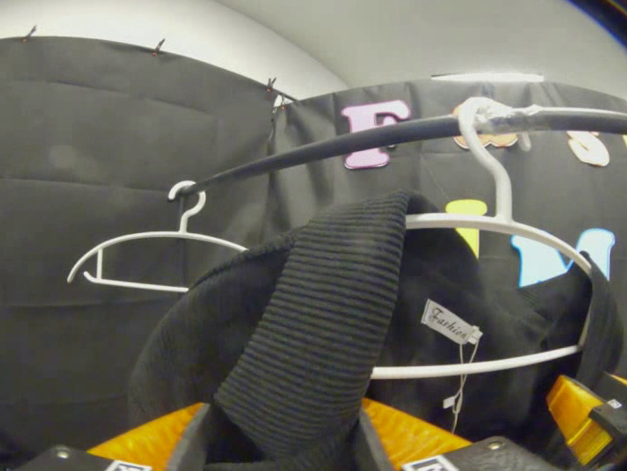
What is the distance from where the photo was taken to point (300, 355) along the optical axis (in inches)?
3.62

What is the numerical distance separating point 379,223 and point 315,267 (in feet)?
0.104

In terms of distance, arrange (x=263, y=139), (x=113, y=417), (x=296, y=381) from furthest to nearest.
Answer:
(x=263, y=139)
(x=113, y=417)
(x=296, y=381)

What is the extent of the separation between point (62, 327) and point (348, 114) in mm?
1402

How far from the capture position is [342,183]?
3.633 ft

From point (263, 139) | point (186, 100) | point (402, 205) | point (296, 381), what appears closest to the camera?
point (296, 381)

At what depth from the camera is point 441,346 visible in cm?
16.0

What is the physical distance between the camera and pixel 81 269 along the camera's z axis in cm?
65.4

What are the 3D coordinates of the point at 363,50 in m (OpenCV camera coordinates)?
(0.600, -2.207, 2.436)

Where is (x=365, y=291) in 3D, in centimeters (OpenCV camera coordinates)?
(1.8, 2.1, 9.7)

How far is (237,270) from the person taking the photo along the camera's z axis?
0.126 metres

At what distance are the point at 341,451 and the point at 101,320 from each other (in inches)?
35.40

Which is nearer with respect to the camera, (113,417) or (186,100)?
(113,417)

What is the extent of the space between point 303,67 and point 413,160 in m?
2.109

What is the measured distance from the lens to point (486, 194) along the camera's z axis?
827 millimetres

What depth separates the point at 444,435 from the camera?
7.2 cm

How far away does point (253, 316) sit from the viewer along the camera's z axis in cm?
12.3

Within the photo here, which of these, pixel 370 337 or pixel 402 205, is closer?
pixel 370 337

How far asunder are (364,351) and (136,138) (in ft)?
3.520

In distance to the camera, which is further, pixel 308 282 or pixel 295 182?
pixel 295 182

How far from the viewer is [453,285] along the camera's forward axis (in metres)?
0.161

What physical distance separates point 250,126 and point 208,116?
21.9cm

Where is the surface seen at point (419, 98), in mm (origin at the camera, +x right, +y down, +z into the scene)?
(454, -640, 1019)
